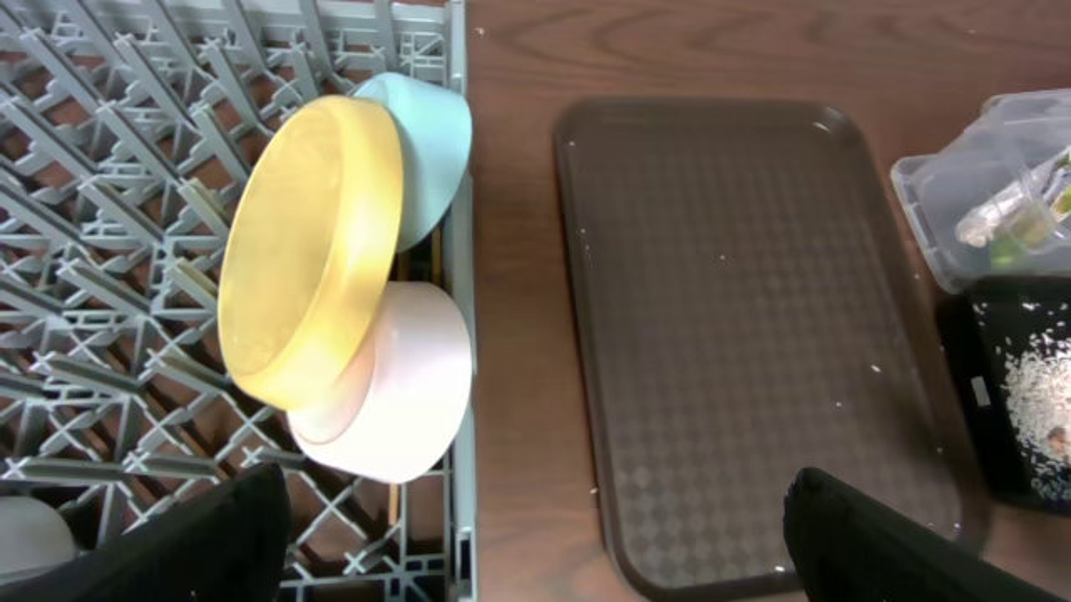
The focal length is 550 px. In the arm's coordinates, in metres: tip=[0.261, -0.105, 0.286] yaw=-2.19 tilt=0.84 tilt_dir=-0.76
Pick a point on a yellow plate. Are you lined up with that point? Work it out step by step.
Yellow plate: at (313, 231)
Spot straight below the gripper: (475, 505)
Error right in the picture: about -0.087 m
Error up in the picture: about 0.122 m
Picture right, in the arm's axes = (cos(yaw), sin(yaw)) = (cos(-2.19), sin(-2.19)) = (-0.580, -0.814)
Picture up, in the arm's axes = (-sin(yaw), cos(yaw)) = (0.814, -0.580)
Move = error right * picture right + error up * picture up = -0.087 * (-0.580, -0.814) + 0.122 * (0.814, -0.580) = (0.150, 0.000) m
New position = tip + move = (0.261, -0.105) + (0.150, 0.000) = (0.411, -0.105) m
Distance to move = sqrt(0.150^2 + 0.000^2) = 0.150 m
Lined up (within 0.02 m)? 0.150 >= 0.02, so no
